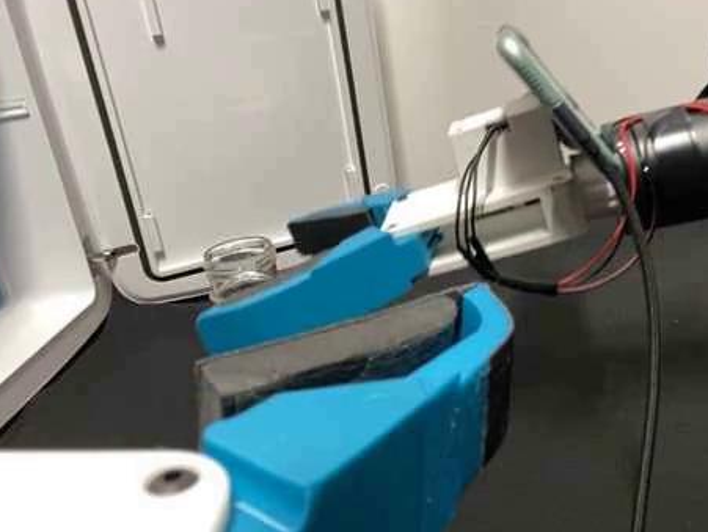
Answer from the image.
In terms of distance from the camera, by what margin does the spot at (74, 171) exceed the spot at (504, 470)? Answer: Around 21.9 centimeters deeper.
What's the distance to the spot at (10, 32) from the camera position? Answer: 53.9 centimeters from the camera.
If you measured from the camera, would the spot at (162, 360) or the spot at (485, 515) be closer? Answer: The spot at (485, 515) sits closer.
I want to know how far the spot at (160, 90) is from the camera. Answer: Approximately 58.9 centimeters.
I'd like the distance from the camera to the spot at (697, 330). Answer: 46.2 centimeters from the camera.
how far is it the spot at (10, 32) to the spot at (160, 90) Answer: roughly 11.3 centimeters
